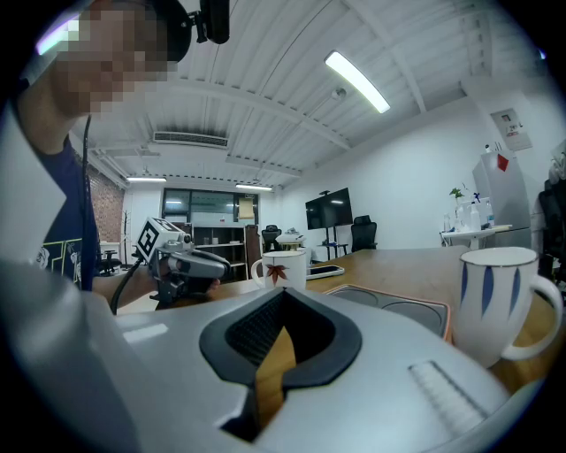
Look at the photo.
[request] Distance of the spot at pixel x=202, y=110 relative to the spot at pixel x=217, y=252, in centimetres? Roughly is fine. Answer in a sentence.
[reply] Measured in 3D, the distance from the spot at pixel x=217, y=252 to the spot at pixel x=202, y=110 is 244 cm.
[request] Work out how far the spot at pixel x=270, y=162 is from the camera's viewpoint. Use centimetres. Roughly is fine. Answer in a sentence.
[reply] From where the picture was taken, the spot at pixel x=270, y=162 is about 363 cm away.
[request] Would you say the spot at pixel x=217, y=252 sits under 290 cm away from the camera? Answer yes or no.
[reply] yes
